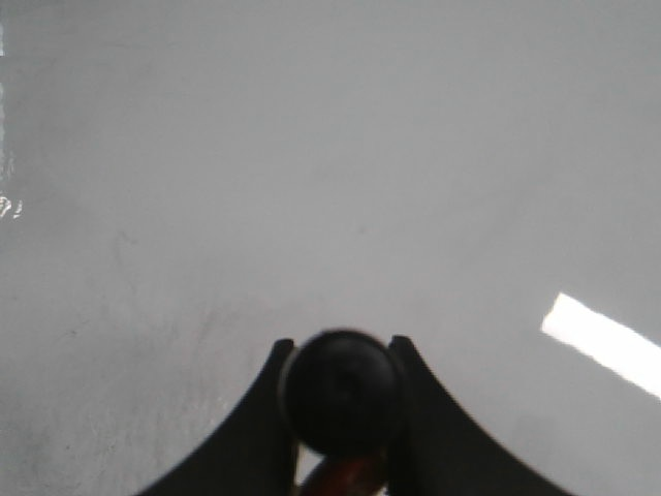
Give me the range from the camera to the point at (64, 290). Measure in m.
0.314

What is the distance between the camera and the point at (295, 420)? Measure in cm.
8.1

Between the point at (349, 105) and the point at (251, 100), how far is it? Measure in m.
0.074

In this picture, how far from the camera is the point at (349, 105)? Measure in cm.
33.5

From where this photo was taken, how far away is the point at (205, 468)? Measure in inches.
2.7

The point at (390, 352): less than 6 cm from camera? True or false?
False

